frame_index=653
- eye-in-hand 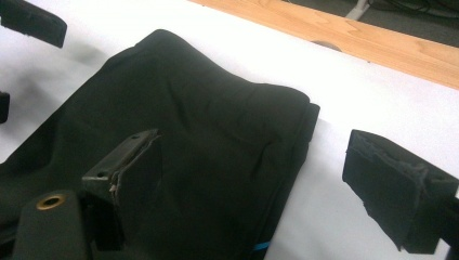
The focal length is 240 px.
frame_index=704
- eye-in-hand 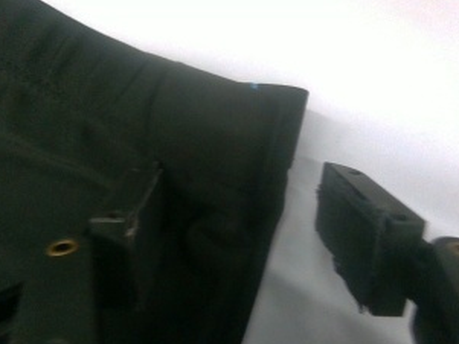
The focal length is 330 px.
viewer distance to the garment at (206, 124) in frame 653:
16.8 centimetres
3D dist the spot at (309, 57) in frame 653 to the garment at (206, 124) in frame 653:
12.6 centimetres
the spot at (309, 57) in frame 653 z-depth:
22.3 centimetres
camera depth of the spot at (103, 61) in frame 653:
23.5 centimetres
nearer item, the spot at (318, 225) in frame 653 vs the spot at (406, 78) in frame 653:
the spot at (318, 225) in frame 653
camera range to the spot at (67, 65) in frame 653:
23.3 centimetres
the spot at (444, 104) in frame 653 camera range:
18.2 centimetres
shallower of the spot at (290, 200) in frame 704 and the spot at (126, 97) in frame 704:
the spot at (290, 200) in frame 704
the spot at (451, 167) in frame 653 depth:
15.0 centimetres
